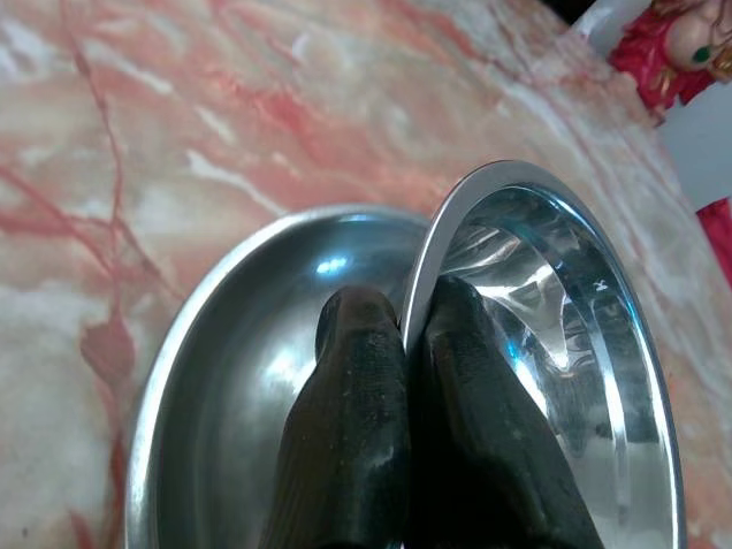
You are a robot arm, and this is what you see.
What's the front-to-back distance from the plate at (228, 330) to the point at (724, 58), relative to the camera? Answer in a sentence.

The point at (724, 58) is 106.8cm farther back.

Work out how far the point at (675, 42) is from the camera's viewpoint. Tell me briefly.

Depth: 120.5cm.

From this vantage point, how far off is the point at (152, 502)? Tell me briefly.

About 10.5cm.

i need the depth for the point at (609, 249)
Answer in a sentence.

The camera is 16.6cm from the point at (609, 249).

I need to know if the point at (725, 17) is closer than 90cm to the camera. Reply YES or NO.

NO

